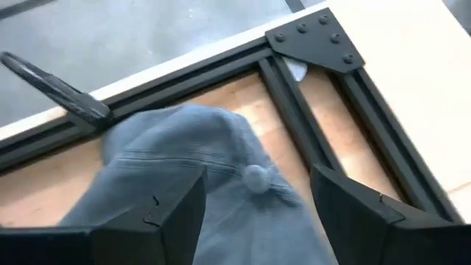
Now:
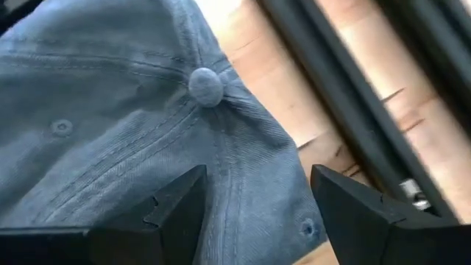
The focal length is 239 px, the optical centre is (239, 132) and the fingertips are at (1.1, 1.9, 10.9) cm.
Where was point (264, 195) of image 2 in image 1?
out of view
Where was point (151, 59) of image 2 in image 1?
[216, 160]
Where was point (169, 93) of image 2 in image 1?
[227, 183]
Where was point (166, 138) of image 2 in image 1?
[225, 220]
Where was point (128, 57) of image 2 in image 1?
[201, 159]
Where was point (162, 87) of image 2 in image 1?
[222, 179]
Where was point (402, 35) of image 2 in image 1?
[384, 168]
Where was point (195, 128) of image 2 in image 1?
[247, 211]
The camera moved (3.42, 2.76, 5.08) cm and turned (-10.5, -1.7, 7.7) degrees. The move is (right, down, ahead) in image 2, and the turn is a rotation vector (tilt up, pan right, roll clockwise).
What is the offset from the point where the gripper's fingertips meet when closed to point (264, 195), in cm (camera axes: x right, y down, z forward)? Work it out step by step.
Same point in image 1: out of view, so can't triangulate
Depth: about 10.2 cm
Right of the camera = (x - centre x) * depth / focal length = (264 - 239) * 10.2 / 239 = 1.1 cm
Down from the camera = (y - centre y) * depth / focal length = (195 - 132) * 10.2 / 239 = 2.7 cm
Offset = (right, down, depth) - fingertips = (1.1, 2.7, 10.2) - (1.1, 1.9, 10.9) = (0.0, 0.8, -0.7) cm
Would the fingertips close on that exact spot? yes
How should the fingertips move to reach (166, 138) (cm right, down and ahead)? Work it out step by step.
Same point in image 1: (225, 220)
Lens distortion: small
With the camera's turn undone = (225, 220) rotated by (10.5, 1.7, -7.7) degrees = (241, 174)
Disparity in x = 241 - 166 = 75 px
Pixels from centre = 241 - 239 = 2 px
Depth = (focal length * move right - pixels from centre * move ahead) / disparity = (239 * 3.42 - 2 * 5.08) / 75 = (817.38 - 10.16) / 75 = 807.22 / 75 = 10.8 cm
Right of the camera = (x - centre x) * depth / focal length = (166 - 239) * 10.8 / 239 = -3.3 cm
Down from the camera = (y - centre y) * depth / focal length = (138 - 132) * 10.8 / 239 = 0.3 cm
Offset = (right, down, depth) - fingertips = (-3.3, 0.3, 10.8) - (1.1, 1.9, 10.9) = (-4.4, -1.6, -0.1) cm
Would the fingertips close on that exact spot? maybe
